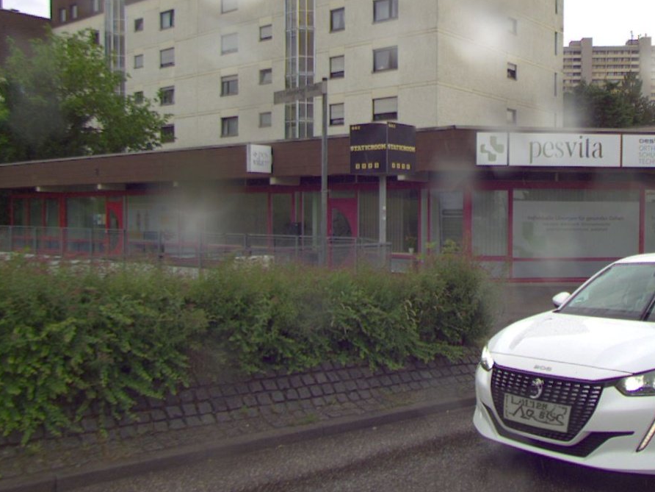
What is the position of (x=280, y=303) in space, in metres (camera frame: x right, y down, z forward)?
(-0.40, 0.47, 6.34)

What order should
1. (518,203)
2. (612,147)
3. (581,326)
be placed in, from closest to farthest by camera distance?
(581,326)
(612,147)
(518,203)

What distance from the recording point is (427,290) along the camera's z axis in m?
7.40

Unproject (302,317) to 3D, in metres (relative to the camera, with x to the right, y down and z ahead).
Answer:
(-0.22, 0.61, 6.57)

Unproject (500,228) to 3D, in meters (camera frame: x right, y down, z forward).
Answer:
(4.79, -0.46, 19.79)

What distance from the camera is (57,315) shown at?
541cm

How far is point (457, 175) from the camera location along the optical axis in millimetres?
19780

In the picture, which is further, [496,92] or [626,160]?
[496,92]

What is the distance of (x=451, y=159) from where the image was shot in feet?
60.5

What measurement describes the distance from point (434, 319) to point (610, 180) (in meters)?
14.0

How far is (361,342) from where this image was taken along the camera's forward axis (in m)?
6.94

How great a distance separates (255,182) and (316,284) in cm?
1882

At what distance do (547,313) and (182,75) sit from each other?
167ft

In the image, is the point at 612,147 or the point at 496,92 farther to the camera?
the point at 496,92

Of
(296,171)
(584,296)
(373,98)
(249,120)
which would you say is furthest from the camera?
(249,120)

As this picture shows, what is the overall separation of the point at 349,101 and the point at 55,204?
16.9 m

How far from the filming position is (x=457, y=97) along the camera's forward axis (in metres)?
39.7

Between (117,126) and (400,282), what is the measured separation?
37.1m

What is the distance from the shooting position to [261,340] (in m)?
6.14

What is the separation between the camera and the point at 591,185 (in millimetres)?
19605

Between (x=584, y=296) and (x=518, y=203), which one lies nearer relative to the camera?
(x=584, y=296)

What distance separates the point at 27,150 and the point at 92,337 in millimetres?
37090

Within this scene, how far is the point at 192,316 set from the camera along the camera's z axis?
19.2 feet
